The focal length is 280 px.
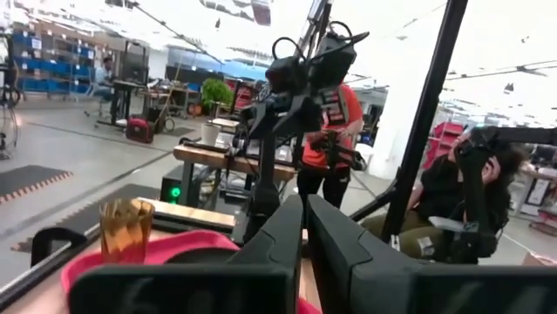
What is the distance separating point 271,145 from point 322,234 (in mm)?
683

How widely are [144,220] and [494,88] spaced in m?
5.810

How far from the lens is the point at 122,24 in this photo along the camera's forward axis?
5356 mm

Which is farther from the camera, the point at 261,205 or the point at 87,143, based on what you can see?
the point at 87,143

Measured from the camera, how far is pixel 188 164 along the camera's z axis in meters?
2.022

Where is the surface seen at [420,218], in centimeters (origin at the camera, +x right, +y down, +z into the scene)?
(104.4, 45.2, 205.3)

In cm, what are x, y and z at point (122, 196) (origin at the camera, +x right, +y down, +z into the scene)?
(-168.1, 42.8, 303.1)

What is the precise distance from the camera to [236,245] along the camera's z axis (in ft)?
2.480

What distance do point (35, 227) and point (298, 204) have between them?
9.448ft

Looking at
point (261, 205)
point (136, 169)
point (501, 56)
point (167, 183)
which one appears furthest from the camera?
point (501, 56)

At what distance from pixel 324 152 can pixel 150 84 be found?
4.762 meters

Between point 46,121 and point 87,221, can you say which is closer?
point 87,221

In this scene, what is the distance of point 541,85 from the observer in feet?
14.188

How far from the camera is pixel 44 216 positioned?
7.718ft

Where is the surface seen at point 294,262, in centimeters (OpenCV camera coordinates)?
(0.3, 2.2, 5.9)

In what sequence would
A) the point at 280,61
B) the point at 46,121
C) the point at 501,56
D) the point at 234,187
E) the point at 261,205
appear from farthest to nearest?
the point at 46,121 > the point at 501,56 > the point at 234,187 > the point at 261,205 > the point at 280,61

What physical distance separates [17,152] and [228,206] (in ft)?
10.031

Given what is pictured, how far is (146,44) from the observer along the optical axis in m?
5.421

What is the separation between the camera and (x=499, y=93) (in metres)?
4.642

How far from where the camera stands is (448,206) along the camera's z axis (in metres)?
1.902

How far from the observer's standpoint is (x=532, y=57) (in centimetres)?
423.1

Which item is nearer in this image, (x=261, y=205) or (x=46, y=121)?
(x=261, y=205)

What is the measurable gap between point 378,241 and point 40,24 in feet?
21.727
